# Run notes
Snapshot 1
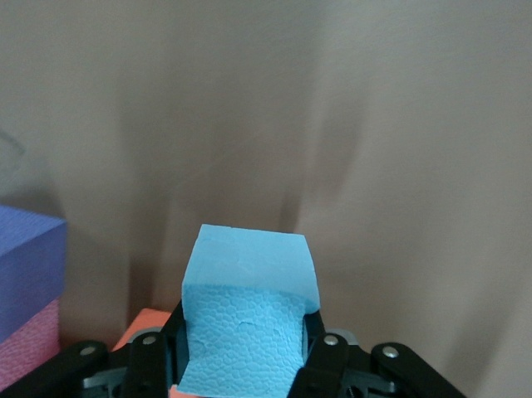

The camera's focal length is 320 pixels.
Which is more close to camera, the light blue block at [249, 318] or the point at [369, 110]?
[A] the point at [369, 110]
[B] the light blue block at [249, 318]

B

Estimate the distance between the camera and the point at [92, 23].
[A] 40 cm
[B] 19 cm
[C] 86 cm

B

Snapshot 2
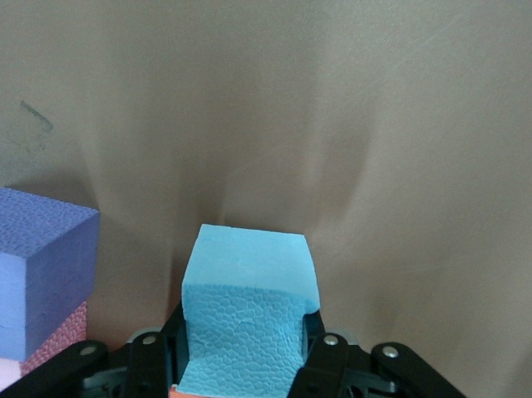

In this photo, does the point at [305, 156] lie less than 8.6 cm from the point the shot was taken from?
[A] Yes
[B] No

B

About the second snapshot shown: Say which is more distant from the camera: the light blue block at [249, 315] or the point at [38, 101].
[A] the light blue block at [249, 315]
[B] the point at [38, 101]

B

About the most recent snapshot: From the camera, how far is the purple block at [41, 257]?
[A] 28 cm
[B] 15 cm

B

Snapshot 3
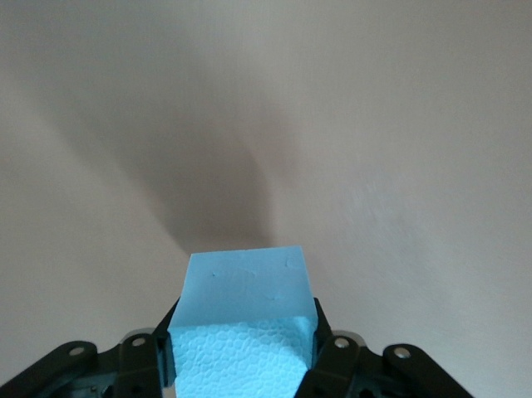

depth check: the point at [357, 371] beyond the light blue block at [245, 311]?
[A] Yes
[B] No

B

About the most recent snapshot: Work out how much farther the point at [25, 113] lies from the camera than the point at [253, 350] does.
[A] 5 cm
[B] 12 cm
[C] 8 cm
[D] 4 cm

C

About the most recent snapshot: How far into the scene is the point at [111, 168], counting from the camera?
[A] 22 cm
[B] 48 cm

A

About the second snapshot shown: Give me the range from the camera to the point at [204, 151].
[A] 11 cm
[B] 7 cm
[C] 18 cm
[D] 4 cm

C

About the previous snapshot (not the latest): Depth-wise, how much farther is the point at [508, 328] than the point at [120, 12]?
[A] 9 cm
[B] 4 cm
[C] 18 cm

B

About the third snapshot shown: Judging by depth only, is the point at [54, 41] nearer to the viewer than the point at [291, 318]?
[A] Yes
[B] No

B

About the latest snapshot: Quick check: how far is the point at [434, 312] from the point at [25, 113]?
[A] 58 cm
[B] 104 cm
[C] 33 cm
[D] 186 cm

C

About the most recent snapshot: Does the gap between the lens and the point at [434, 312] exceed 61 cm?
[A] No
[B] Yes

A

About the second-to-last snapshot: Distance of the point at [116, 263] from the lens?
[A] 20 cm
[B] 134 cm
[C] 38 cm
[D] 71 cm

A

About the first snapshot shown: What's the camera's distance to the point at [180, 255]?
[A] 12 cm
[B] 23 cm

B

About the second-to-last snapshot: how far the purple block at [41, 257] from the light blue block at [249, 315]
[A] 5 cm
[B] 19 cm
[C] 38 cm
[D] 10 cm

D

